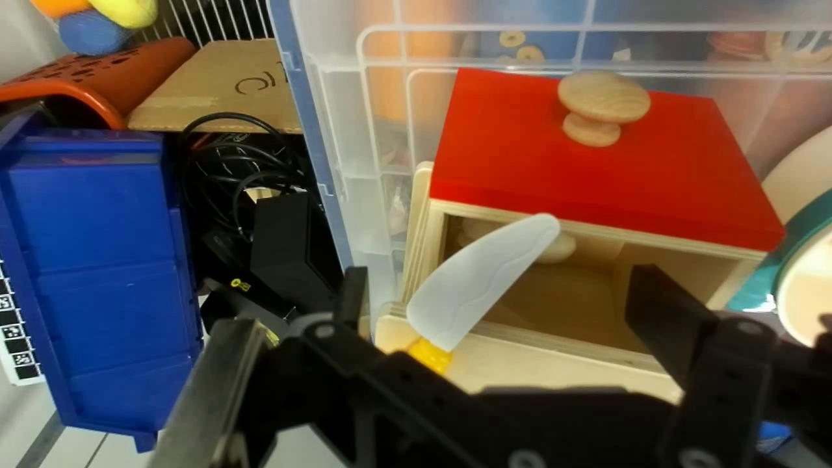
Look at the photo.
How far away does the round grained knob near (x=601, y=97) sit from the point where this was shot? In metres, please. 0.169
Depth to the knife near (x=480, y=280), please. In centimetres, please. 16.8
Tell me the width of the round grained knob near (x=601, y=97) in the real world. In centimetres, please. 2.8
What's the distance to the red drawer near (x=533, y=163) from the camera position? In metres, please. 0.173
